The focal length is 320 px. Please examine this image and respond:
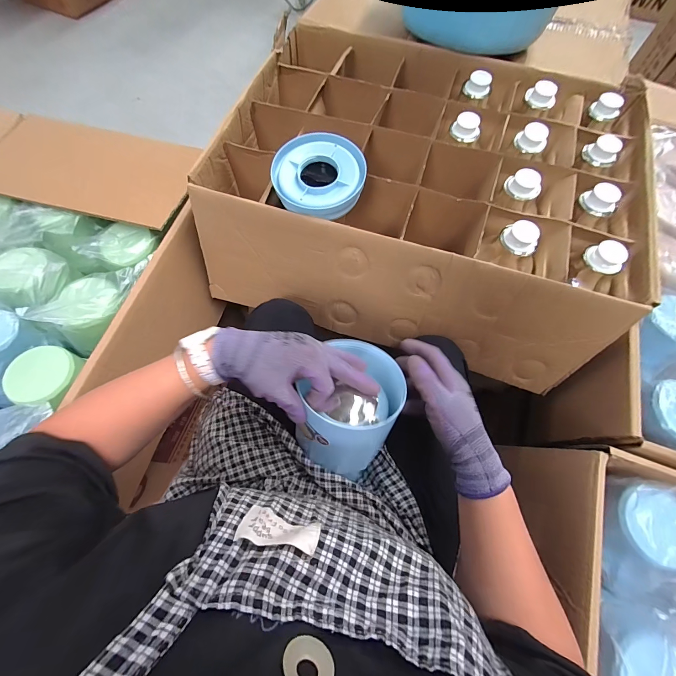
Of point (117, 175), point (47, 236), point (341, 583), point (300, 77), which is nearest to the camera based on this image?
point (341, 583)

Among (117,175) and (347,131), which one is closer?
(347,131)

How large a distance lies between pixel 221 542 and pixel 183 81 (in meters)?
2.467

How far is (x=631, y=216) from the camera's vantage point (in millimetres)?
523

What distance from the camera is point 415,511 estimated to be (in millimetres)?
440

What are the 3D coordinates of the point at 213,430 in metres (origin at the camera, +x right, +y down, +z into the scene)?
(-0.189, 0.140, 0.475)

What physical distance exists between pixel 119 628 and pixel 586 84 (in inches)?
38.07

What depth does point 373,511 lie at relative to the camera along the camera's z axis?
405 millimetres

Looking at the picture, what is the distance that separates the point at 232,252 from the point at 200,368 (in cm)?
30.3

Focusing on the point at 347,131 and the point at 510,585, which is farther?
the point at 347,131

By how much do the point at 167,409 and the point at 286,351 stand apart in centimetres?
14.8

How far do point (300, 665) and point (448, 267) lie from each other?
1.463 ft

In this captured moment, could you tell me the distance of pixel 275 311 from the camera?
0.530m

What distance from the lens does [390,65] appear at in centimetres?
67.6

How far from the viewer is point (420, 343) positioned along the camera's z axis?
0.420m

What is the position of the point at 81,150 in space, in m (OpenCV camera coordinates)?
(-0.650, -0.475, 0.800)

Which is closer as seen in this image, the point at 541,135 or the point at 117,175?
the point at 541,135

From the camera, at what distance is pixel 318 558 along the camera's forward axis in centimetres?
22.7

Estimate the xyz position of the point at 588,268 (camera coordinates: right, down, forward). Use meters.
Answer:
(0.363, -0.100, 0.476)

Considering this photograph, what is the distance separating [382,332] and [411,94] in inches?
17.83

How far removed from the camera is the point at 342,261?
506 millimetres

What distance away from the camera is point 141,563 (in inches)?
7.77

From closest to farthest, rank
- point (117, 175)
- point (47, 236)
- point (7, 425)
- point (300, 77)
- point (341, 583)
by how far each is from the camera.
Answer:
point (341, 583)
point (7, 425)
point (47, 236)
point (300, 77)
point (117, 175)
